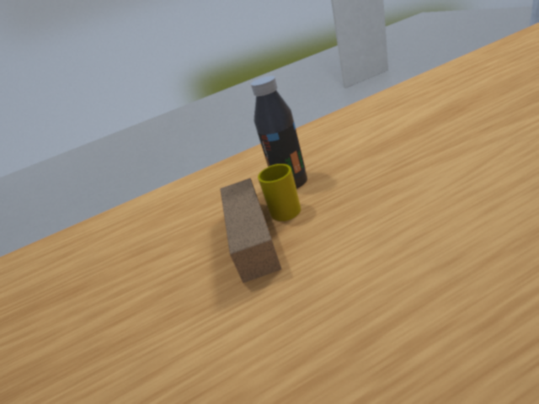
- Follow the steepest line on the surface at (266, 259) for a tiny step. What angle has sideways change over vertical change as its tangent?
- 0°.
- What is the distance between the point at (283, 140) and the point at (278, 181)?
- 6.9 cm.
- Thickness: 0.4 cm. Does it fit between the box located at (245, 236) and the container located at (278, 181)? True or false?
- True.
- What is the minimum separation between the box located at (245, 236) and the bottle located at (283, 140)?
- 3.4 cm.
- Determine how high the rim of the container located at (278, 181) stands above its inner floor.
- 5.4 cm.
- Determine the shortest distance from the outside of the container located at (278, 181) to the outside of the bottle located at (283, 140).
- 2.6 cm.
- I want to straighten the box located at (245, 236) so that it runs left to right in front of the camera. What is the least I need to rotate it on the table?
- 78°.
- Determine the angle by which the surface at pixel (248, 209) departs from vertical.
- 90°.
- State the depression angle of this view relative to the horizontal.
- 33°.
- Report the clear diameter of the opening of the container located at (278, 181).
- 3.5 cm.
